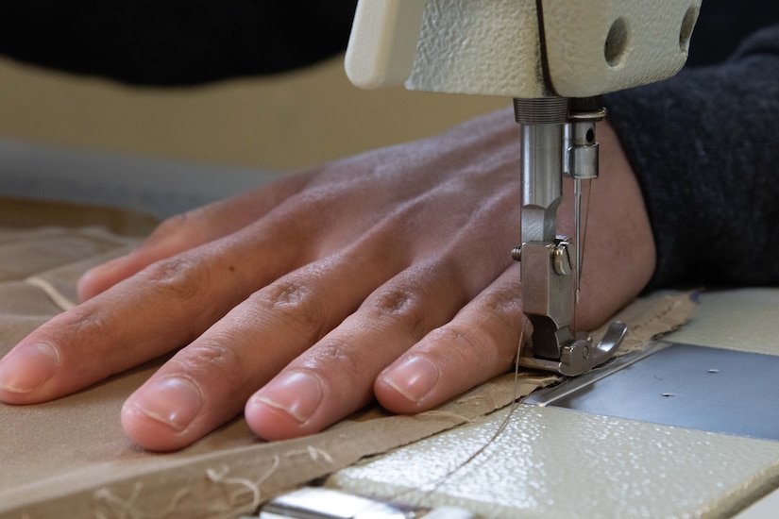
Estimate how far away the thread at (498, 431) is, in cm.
54.2
